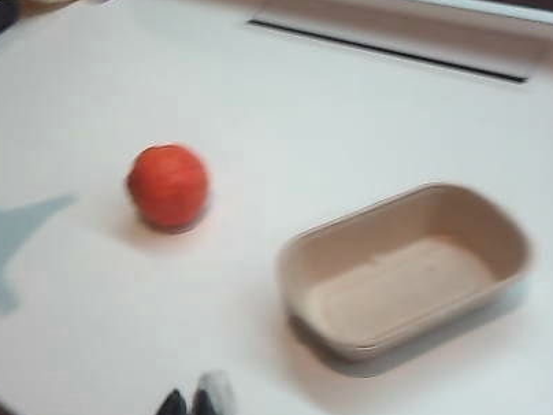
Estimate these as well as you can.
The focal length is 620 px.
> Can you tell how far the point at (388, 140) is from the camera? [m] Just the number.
0.645
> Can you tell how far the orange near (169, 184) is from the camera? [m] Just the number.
0.537
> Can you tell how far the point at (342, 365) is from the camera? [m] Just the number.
0.470
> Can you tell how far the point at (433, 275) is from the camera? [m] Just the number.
0.517
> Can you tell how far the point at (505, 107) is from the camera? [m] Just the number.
0.664
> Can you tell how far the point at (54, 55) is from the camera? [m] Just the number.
0.832
